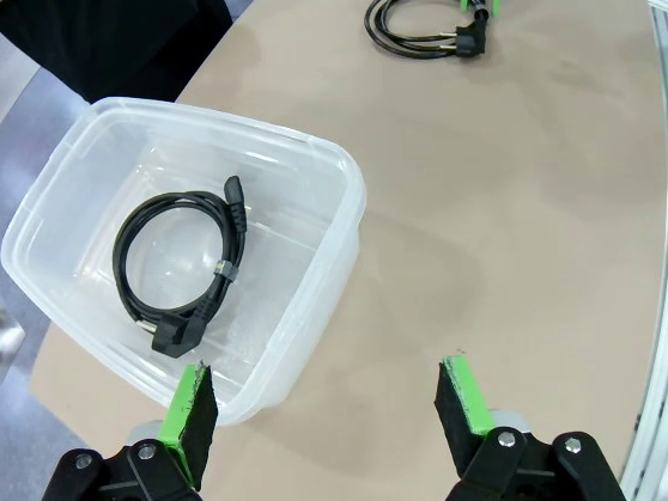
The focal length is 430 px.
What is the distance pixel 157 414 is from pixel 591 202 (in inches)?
18.05

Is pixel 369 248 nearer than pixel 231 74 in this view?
Yes

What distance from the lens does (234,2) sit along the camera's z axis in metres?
2.038

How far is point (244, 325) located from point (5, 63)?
405.0cm

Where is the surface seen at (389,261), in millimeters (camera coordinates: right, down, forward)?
(49, 9, 381)

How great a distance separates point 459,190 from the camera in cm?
39.5

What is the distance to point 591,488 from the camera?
0.243ft

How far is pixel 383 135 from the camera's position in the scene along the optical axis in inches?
17.24

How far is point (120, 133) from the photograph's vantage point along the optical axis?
0.422 meters

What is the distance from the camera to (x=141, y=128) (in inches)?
15.97

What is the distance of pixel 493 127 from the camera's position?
1.363 ft

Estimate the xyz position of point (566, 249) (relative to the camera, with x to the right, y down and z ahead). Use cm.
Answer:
(20.7, -0.2, 35.0)

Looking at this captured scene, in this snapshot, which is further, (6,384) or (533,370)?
(6,384)

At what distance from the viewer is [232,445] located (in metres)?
0.343

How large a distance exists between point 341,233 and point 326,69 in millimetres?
302

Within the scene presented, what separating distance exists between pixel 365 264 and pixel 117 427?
0.292 m

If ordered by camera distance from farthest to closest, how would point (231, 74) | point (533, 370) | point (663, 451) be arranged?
point (231, 74)
point (663, 451)
point (533, 370)

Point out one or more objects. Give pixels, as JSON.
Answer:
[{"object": "clear bin", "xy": [356, 197]}]
